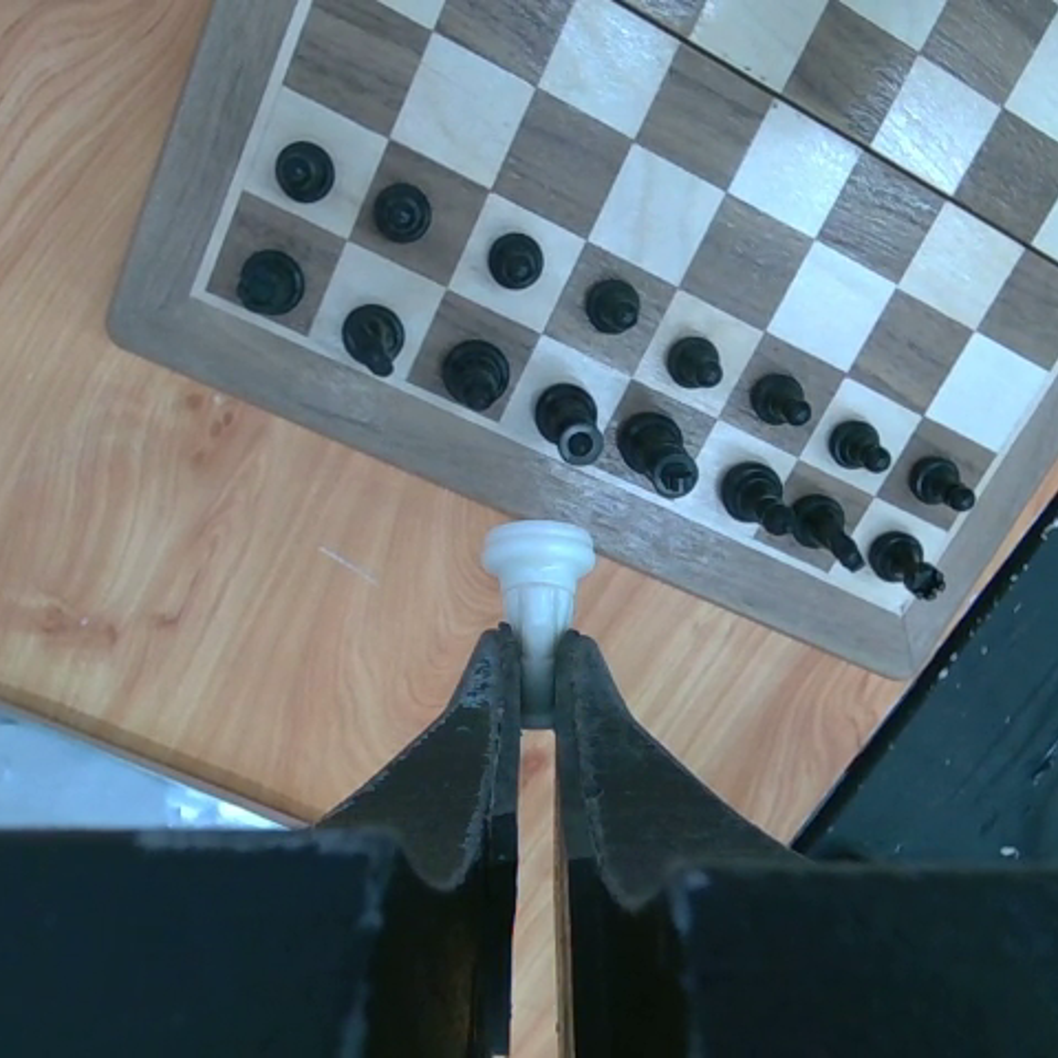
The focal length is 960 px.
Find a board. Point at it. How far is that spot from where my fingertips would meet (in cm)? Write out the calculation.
Where the fingertips would meet: at (541, 650), depth ≈ 14.9 cm
Board: at (569, 126), depth ≈ 26.4 cm
Ahead = object depth - fingertip depth = 26.4 - 14.9 = 11.5 cm
Right of the fingertips ≈ 0.7 cm
Down from the fingertips ≈ -13.2 cm
Straight-line distance = sqrt(ahead^2 + right^2 + down^2) = sqrt(11.5^2 + 0.7^2 + (-13.2)^2) = 17.5 cm
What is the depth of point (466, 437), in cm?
29.2
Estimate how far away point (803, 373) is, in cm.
29.6
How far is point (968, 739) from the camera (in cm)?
38.3
